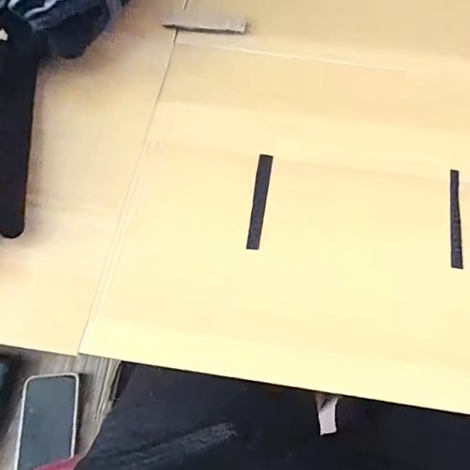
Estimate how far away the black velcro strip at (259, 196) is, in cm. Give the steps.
Opposite edges: (266, 154), (251, 250)
Real size: about 8.0 cm
Apparent size = sqrt((266 - 251)^2 + (250 - 154)^2) = 97 px
Focal length: about 440 px
Distance from the camera = focal length * real size / apparent size = 440 * 8.0 / 97 = 36.3 cm
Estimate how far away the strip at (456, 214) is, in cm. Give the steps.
Opposite edges: (452, 169), (457, 269)
Real size: about 8.1 cm
Apparent size = sqrt((457 - 452)^2 + (269 - 169)^2) = 100 px
Distance from the camera = focal length * real size / apparent size = 440 * 8.1 / 100 = 35.6 cm
